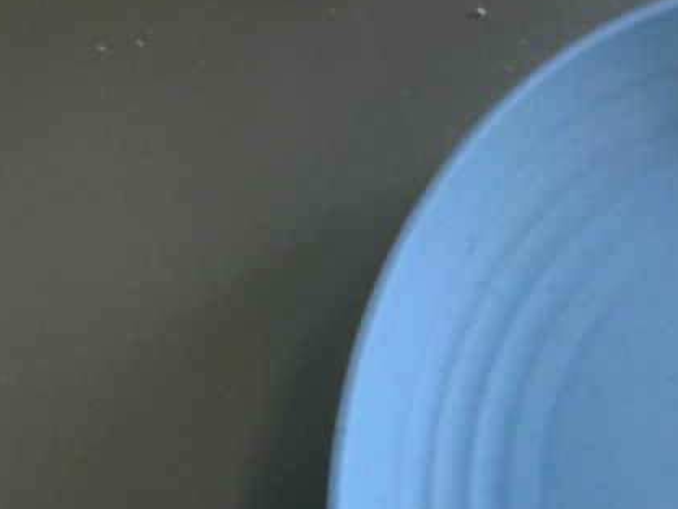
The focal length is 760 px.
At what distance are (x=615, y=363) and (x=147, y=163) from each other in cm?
11.1

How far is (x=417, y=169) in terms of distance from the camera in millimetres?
172

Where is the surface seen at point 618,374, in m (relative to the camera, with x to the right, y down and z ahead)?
(0.062, 0.026, 0.161)

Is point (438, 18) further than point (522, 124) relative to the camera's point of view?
Yes

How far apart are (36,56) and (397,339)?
10.2 cm

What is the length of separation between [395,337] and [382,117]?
60 millimetres

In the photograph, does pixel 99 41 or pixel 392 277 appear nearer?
pixel 392 277

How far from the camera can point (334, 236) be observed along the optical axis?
16.7 centimetres

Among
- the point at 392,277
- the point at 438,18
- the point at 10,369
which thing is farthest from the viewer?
the point at 438,18

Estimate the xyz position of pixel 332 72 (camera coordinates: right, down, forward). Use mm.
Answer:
(-1, -41, 176)

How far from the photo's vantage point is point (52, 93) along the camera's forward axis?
170 mm

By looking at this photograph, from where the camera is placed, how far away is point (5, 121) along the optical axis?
168 millimetres

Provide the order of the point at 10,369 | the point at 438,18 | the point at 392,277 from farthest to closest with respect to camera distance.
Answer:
1. the point at 438,18
2. the point at 10,369
3. the point at 392,277

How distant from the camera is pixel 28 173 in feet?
0.54

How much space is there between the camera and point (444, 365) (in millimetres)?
145

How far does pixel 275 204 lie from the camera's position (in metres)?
0.17

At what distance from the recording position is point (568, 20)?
0.18 m

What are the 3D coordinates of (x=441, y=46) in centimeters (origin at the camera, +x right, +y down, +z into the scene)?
(2.4, -4.9, 17.9)

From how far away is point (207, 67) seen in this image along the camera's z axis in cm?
17.4

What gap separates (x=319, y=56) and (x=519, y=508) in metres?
0.11

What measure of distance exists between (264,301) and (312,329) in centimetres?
1.2

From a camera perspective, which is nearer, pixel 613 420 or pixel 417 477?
pixel 417 477

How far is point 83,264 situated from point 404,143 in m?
0.07
